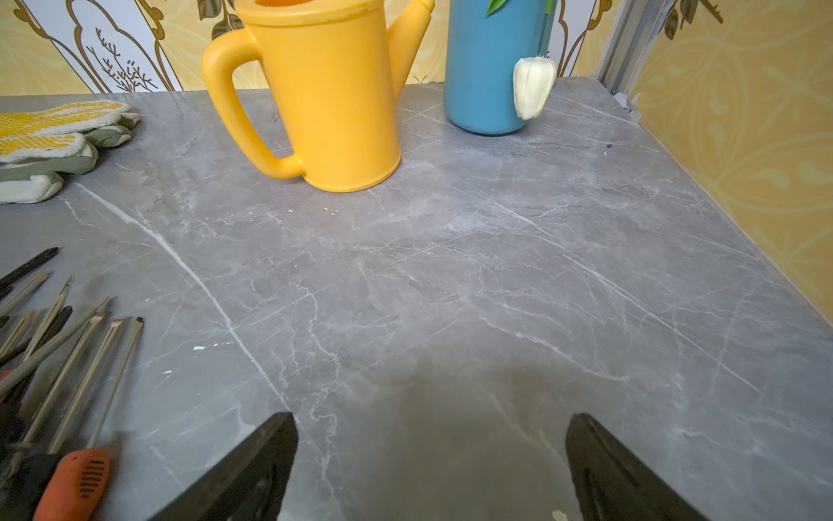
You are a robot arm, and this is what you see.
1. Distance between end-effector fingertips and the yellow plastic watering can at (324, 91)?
Distance is 7.9 inches.
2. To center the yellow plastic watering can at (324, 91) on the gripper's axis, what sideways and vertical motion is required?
To center the yellow plastic watering can at (324, 91) on the tool axis, the gripper moves 2.7 inches to the left and 3.8 inches up.
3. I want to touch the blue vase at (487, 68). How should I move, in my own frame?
Approximately 2.2 inches to the right, 4.5 inches up and 9.4 inches forward.
